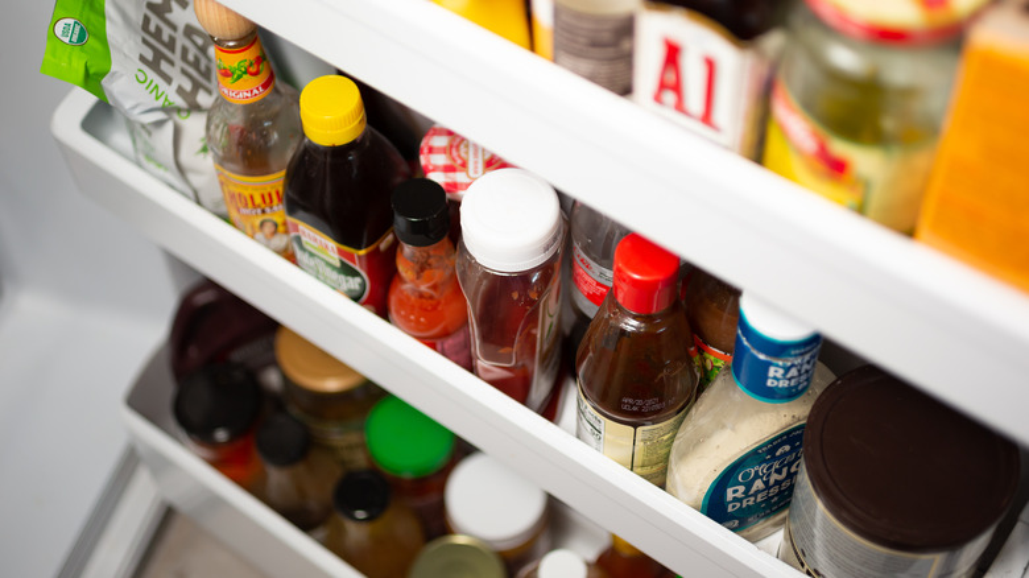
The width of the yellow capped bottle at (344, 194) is 7.6 cm.
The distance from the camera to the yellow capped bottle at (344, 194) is 87.3 cm.
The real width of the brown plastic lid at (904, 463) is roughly 11.2 cm.
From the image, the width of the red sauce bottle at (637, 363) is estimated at 6.9 cm.
